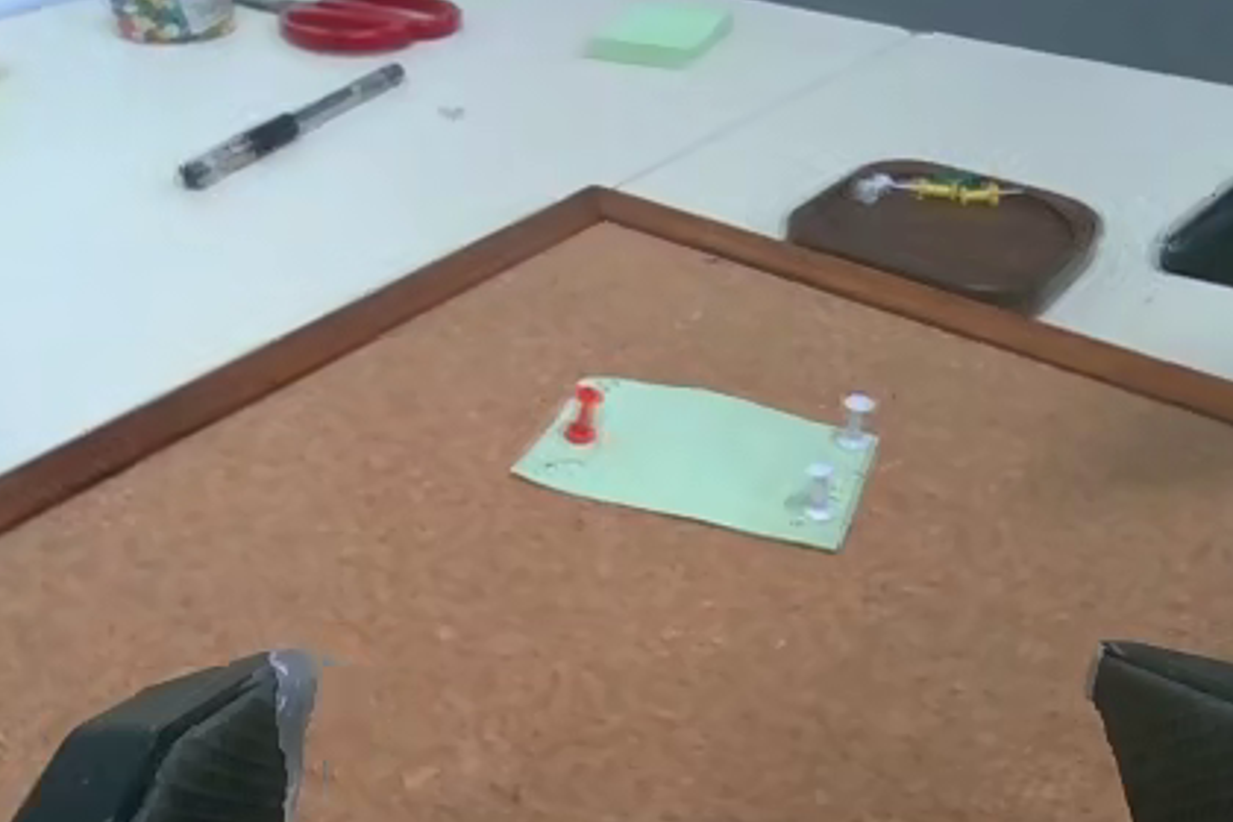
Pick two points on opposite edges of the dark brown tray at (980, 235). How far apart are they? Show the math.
Physical span ≈ 9.1 cm
Opposite edges: (826, 189), (1082, 266)
Span in the image = √((1082 − 826)² + (266 − 189)²) = 267 px
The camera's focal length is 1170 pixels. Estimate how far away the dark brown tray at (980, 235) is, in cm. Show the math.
Distance from the camera = focal length × physical span / span in the image = 1170 × 9.1 / 267 = 39.9 cm
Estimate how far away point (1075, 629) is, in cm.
22.4
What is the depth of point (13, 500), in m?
0.250
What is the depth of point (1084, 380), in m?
0.298
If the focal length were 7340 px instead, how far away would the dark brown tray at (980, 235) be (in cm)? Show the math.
Distance from the camera = focal length × physical span / span in the image = 7340 × 9.1 / 267 = 250.2 cm
